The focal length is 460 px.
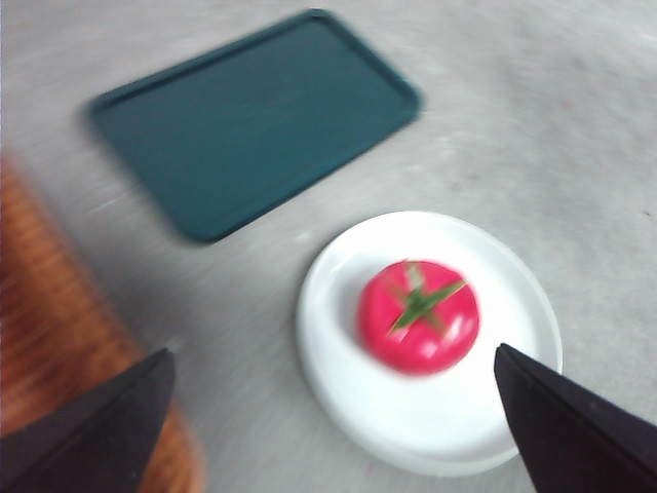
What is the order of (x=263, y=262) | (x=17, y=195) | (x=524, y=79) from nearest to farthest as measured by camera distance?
(x=17, y=195), (x=263, y=262), (x=524, y=79)

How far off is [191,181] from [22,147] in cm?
13.1

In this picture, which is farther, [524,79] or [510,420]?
[524,79]

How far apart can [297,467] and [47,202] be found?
257mm

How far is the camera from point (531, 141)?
18.08 inches

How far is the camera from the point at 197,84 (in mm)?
418

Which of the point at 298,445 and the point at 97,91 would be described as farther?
the point at 97,91

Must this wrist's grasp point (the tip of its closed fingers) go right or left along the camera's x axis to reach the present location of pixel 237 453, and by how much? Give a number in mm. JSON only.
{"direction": "left", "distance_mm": 62}

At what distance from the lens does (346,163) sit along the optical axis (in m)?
0.406

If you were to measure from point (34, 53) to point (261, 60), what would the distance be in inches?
7.70

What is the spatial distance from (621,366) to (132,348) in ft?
1.174

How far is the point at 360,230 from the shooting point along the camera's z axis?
14.17 inches

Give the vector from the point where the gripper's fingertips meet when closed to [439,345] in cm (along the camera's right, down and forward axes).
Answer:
(6.3, 3.1, 16.4)

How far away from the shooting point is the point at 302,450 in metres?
0.295

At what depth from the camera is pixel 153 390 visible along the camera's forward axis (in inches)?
4.32

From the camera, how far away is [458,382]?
0.330 meters

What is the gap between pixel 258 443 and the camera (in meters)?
0.293

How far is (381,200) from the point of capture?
1.296 feet

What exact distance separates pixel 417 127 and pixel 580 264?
188mm

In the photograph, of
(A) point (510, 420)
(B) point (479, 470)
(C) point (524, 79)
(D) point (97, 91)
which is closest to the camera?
(A) point (510, 420)

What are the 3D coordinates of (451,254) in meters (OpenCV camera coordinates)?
(0.093, 0.006, 0.377)

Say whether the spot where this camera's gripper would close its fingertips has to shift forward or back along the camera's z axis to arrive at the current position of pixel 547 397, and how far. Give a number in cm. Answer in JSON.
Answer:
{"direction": "back", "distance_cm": 2.8}

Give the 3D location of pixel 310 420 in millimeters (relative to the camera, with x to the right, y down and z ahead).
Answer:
(-17, 113, 304)

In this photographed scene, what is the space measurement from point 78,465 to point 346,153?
13.72 inches

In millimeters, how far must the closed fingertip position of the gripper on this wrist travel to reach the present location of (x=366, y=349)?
210

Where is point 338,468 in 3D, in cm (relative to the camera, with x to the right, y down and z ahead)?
(0.1, 13.9, 29.4)
